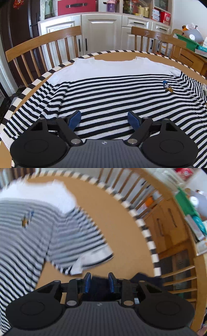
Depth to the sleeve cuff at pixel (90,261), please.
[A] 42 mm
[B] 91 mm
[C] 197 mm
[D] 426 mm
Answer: [C]
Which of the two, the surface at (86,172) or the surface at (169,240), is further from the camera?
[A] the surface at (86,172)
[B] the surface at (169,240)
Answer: [A]
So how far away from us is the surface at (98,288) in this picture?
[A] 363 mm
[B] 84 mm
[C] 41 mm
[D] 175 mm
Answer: [D]
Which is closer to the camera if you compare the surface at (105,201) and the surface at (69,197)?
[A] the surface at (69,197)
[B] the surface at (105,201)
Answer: [A]
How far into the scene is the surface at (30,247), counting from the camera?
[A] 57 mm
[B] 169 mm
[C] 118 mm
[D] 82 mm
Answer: [B]
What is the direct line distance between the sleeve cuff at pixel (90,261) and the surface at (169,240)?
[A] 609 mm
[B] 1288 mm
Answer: [A]
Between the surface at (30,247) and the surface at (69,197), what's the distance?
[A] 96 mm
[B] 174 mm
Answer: [B]
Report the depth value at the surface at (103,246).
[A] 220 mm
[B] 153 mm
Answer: [A]
